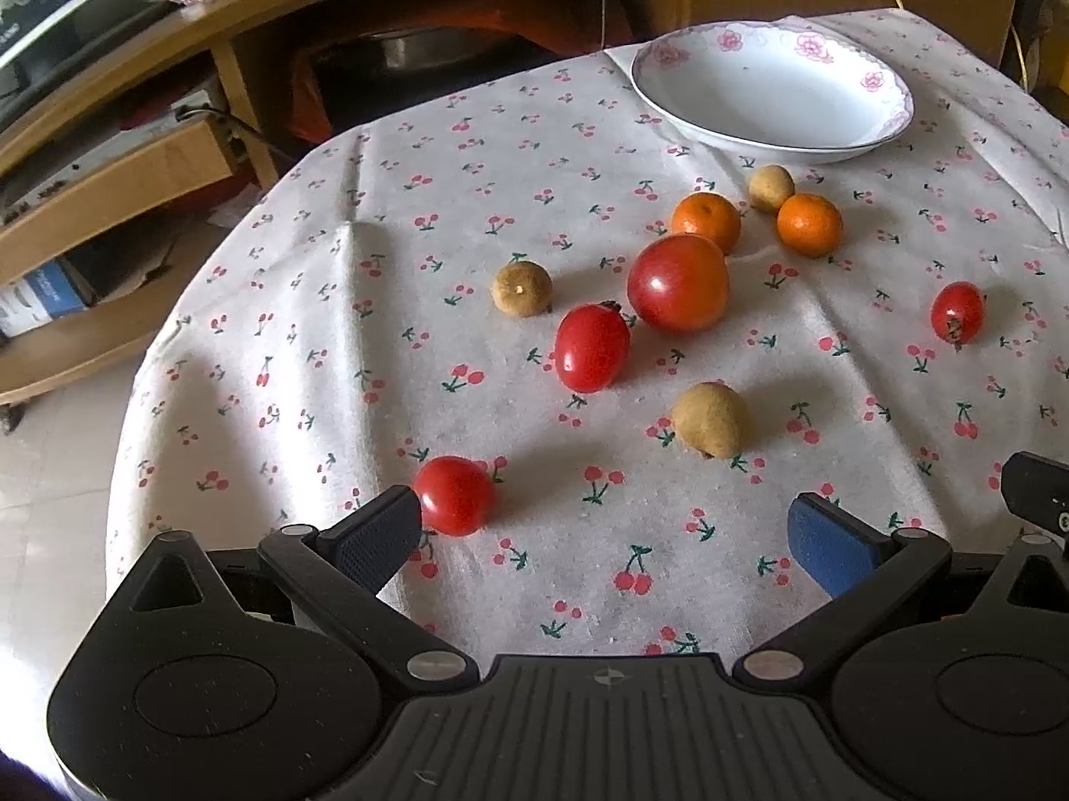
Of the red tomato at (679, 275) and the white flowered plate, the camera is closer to the red tomato.
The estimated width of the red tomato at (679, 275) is 4 centimetres.
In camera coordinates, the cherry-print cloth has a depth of 24 centimetres.
